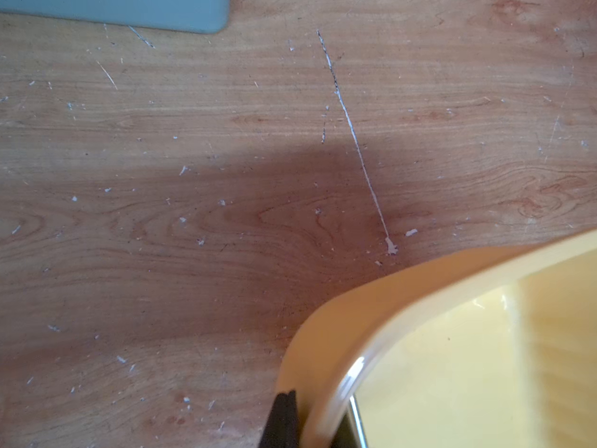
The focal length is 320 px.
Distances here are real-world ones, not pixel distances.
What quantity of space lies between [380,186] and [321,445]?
7.86 inches

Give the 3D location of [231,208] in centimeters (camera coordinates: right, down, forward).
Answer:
(-4.7, -1.0, 22.6)

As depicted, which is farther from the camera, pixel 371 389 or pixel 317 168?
pixel 317 168

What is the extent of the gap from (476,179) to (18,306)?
0.34 metres

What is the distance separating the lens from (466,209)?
257 mm

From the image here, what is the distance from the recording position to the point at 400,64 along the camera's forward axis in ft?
0.90

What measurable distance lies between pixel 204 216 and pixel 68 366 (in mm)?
116

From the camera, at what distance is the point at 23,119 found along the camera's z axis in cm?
21.7

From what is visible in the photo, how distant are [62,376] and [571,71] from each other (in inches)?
19.25

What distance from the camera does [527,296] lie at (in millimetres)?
169

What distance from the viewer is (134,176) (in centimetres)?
22.1

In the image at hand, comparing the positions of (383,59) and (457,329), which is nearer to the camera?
(457,329)

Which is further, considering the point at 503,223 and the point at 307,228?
the point at 503,223

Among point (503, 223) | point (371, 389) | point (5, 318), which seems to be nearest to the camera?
point (371, 389)

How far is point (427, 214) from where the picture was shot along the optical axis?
0.817 feet

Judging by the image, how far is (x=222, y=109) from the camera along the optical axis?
0.785ft

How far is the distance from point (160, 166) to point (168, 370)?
127mm

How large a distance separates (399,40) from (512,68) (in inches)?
4.58

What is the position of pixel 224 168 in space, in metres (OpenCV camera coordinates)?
(-0.053, -0.037, 0.231)

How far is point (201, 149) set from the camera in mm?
231

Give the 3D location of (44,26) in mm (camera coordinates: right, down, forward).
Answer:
(-181, -131, 232)

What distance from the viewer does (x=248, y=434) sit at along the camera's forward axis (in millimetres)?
201

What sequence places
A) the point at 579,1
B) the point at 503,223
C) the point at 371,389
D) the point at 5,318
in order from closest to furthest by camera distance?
1. the point at 371,389
2. the point at 5,318
3. the point at 503,223
4. the point at 579,1
